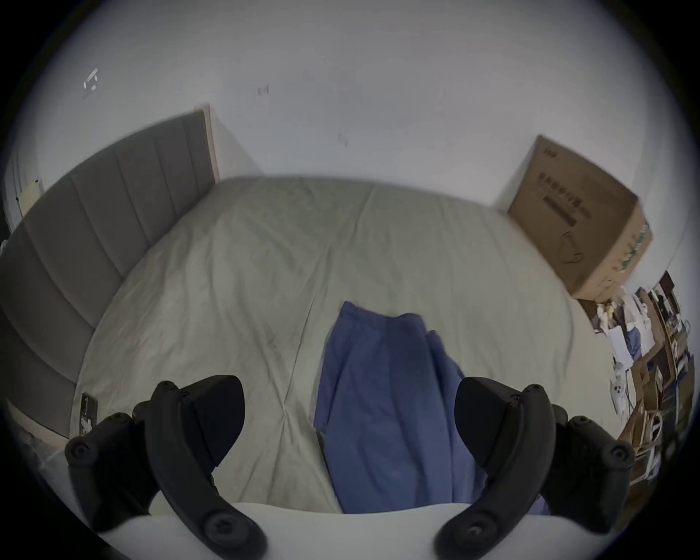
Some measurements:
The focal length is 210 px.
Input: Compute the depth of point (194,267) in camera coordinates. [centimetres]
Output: 38.8 centimetres
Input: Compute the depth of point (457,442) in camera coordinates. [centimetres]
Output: 21.0 centimetres
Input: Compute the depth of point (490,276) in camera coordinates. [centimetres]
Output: 47.2 centimetres
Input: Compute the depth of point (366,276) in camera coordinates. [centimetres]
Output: 42.0 centimetres
